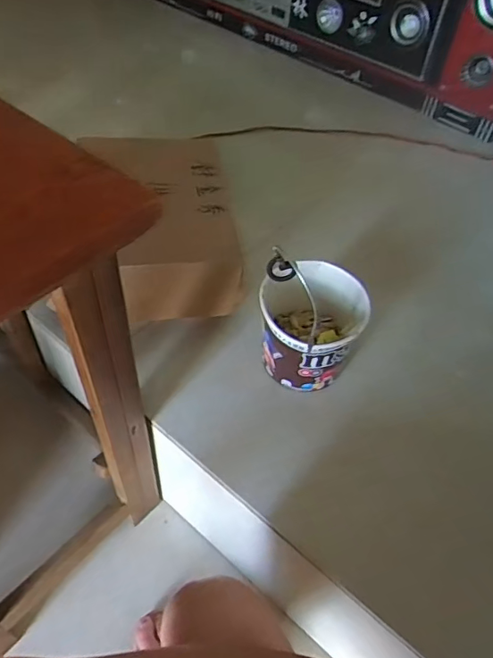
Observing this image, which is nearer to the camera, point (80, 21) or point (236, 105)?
point (236, 105)

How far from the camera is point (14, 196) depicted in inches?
15.53

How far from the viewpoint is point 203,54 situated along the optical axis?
5.142 feet

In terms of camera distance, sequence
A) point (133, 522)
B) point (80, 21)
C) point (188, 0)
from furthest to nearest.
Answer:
point (80, 21) > point (188, 0) > point (133, 522)

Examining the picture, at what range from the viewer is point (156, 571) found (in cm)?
83.6

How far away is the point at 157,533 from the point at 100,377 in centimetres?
42.7

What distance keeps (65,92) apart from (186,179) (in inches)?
52.43

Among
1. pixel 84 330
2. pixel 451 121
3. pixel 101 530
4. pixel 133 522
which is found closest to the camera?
pixel 84 330

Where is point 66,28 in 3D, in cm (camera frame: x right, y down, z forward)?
(-62.5, -104.4, 179.8)

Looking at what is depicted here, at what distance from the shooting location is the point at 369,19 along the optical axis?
117.3 cm

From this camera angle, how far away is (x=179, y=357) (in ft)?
2.510

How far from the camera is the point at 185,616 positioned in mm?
394

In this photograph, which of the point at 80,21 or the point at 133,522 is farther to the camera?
the point at 80,21

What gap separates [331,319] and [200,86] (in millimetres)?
1180

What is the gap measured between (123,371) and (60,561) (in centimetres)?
33.8

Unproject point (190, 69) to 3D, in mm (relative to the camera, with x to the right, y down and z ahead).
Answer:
(-175, -812, 1618)

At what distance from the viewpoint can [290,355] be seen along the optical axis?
660 mm

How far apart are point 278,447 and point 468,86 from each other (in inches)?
34.41

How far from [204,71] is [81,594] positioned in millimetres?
1451

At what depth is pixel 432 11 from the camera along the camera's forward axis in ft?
3.417

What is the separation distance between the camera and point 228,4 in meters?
1.425

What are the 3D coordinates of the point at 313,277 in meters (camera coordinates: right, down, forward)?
(0.096, -0.074, 0.743)

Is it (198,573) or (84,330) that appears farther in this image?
(198,573)
